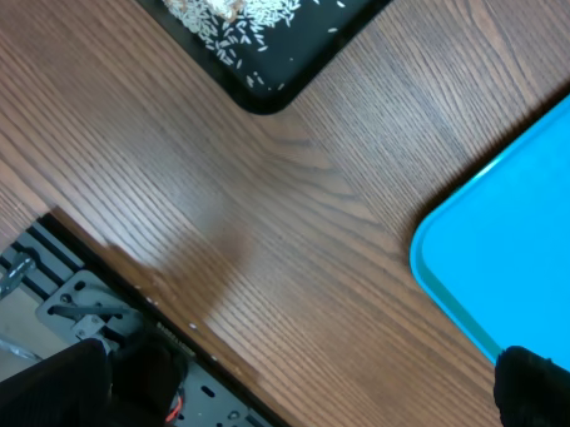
1. How far to the left or right of where the gripper is pointing is the black tray at [301, 43] (centimeters)?
Around 0.3 cm left.
2. Would the gripper still be short of the black tray at [301, 43] after advancing 17 cm in the direction it points?
Yes.
